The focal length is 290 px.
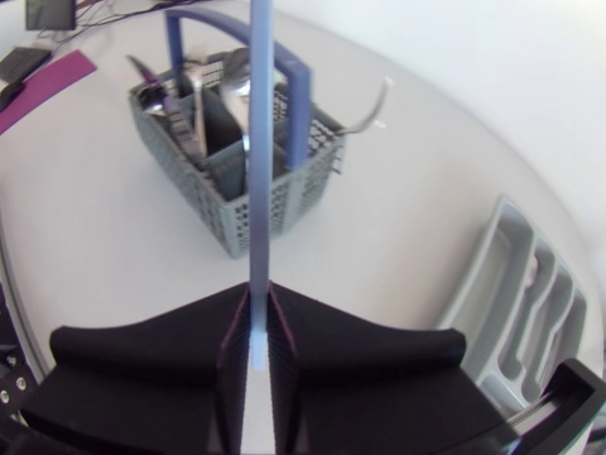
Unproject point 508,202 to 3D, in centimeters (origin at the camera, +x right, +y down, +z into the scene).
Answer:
(32.1, -3.2, 36.1)

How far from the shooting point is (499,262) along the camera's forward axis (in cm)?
36.8

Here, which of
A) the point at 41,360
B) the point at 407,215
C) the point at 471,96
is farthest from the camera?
the point at 471,96

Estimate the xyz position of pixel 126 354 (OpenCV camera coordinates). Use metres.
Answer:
(-0.028, 0.021, 0.037)

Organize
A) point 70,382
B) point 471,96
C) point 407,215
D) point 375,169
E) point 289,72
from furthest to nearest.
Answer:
point 471,96, point 375,169, point 407,215, point 289,72, point 70,382

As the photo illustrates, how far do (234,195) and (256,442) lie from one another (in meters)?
0.25

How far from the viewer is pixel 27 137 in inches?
13.93

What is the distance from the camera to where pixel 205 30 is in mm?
599

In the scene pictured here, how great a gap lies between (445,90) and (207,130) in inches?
22.87

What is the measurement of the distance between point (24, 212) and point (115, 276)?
22.1cm

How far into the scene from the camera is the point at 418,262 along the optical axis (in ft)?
1.15

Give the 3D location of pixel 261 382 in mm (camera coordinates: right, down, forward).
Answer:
(-36, 155, 255)

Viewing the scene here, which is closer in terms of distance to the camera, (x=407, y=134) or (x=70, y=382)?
(x=70, y=382)

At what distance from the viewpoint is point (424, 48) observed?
543 mm

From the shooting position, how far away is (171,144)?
246mm

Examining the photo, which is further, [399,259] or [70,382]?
[399,259]

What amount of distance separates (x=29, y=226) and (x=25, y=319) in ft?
0.47

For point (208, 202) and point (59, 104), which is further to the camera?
point (59, 104)

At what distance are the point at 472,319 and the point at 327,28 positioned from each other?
777mm

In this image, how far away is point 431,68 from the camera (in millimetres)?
568

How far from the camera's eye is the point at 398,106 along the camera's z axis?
0.51m

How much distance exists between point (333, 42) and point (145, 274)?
2.251 ft

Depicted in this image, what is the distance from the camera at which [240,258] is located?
1.038ft
